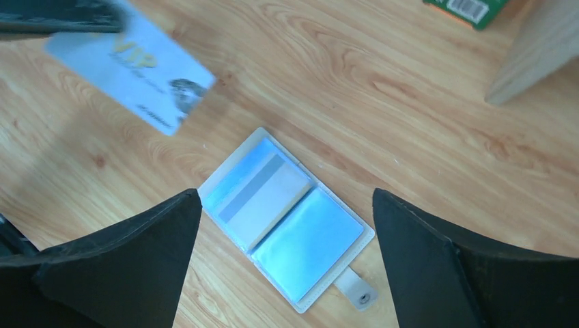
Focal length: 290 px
Which way does the thin card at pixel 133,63 need to move relative to the camera to reach the card holder at pixel 286,220, farther or closer? Answer: farther
In comparison with the card holder at pixel 286,220, is the thin card positioned left or right in the photo? Answer: left
On the screen, to get to the thin card, which vertical direction does the card holder at pixel 286,220 need to take? Answer: up
